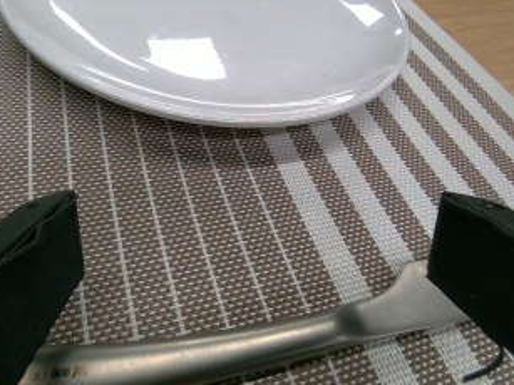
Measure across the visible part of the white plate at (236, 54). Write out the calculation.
Real span ≈ 15.9 cm
Edges: (35, 55), (406, 55)
Span in pixels = 406 - 35 = 371 px
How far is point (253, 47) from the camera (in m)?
0.184
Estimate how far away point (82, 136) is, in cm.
13.7
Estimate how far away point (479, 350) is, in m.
0.112
